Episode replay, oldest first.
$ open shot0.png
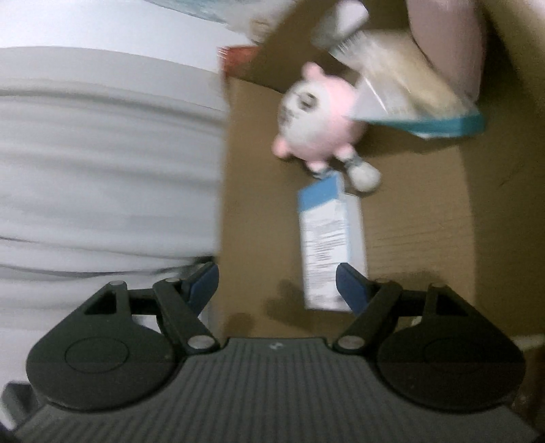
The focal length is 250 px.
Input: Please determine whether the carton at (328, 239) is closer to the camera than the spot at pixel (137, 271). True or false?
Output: true
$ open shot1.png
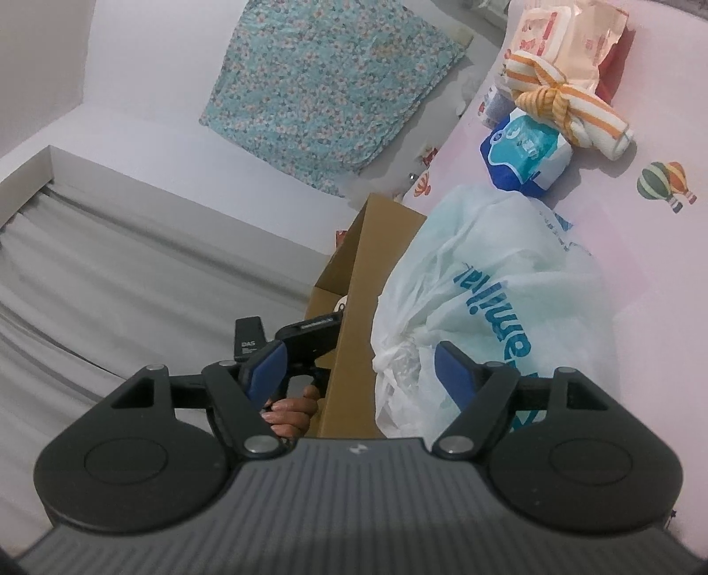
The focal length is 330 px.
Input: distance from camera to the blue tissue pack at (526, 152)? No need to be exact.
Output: In this image, the depth of the blue tissue pack at (526, 152) is roughly 0.25 m.
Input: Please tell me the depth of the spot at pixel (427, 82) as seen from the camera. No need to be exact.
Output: The spot at pixel (427, 82) has a depth from the camera of 1.54 m.
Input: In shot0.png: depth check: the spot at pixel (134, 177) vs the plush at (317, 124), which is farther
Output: Comparing how far the spot at pixel (134, 177) and the plush at (317, 124) are from the camera, the farther is the spot at pixel (134, 177).
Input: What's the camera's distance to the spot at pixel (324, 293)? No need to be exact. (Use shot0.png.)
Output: The spot at pixel (324, 293) is at a depth of 0.22 m.
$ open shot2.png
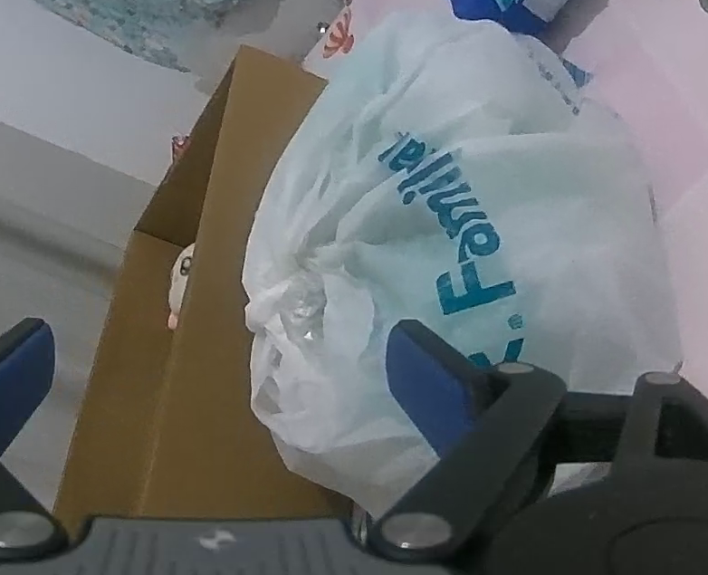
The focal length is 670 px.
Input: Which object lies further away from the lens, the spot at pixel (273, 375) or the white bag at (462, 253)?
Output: As for the spot at pixel (273, 375) and the white bag at (462, 253), the farther away is the spot at pixel (273, 375).
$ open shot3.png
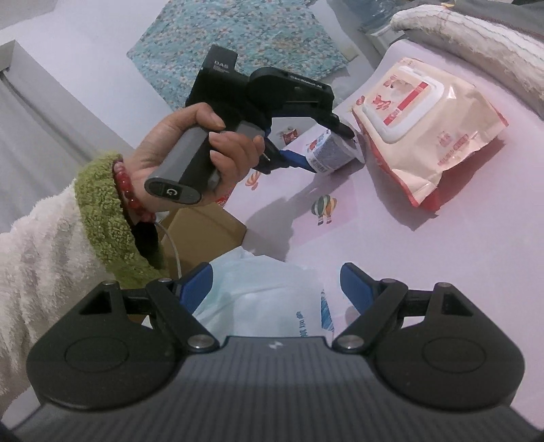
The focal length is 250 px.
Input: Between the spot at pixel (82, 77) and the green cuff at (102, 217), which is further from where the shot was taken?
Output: Of the green cuff at (102, 217) and the spot at pixel (82, 77), the camera is farther from the spot at pixel (82, 77).
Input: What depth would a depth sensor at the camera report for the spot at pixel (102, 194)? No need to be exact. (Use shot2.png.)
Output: The z-distance from the camera to the spot at pixel (102, 194) is 1.77 m.
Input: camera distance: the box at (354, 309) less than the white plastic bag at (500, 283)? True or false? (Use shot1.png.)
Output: false
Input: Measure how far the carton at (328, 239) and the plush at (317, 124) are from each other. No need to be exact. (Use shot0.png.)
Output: Taking depth into account, the carton at (328, 239) and the plush at (317, 124) are 0.10 m apart.
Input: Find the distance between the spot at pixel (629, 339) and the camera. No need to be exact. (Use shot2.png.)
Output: The range from the camera to the spot at pixel (629, 339) is 0.20 m.
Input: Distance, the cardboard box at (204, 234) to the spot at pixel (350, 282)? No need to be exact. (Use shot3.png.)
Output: The actual distance between the cardboard box at (204, 234) and the spot at pixel (350, 282) is close to 0.32 m.
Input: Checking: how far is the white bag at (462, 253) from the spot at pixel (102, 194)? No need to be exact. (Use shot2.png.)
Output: The spot at pixel (102, 194) lies at a distance from the white bag at (462, 253) of about 1.74 m.
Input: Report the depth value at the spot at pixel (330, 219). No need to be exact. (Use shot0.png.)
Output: The estimated depth of the spot at pixel (330, 219) from the camera is 0.23 m.
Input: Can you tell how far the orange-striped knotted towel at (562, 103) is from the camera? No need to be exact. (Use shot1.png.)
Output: The distance from the camera to the orange-striped knotted towel at (562, 103) is 0.20 m.
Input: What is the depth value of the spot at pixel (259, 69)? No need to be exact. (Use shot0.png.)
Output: The estimated depth of the spot at pixel (259, 69) from the camera is 0.29 m.
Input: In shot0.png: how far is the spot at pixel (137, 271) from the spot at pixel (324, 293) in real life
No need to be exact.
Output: The segment joining the spot at pixel (324, 293) and the spot at pixel (137, 271) has a length of 1.18 m.
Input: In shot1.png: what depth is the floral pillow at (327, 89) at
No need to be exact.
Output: The image puts the floral pillow at (327, 89) at a depth of 1.65 m.
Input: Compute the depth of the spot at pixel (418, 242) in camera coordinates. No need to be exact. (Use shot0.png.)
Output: The distance from the camera to the spot at pixel (418, 242) is 0.17 m.
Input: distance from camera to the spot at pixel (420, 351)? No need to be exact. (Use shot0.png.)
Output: The estimated depth of the spot at pixel (420, 351) from the camera is 0.04 m.
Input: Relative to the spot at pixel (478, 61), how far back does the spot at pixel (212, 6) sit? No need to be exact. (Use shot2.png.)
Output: How much farther the spot at pixel (212, 6) is than the spot at pixel (478, 61) from the camera: 1.59 m.
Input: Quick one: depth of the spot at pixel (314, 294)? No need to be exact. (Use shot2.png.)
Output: Along the camera's viewing axis, the spot at pixel (314, 294) is 0.25 m out.
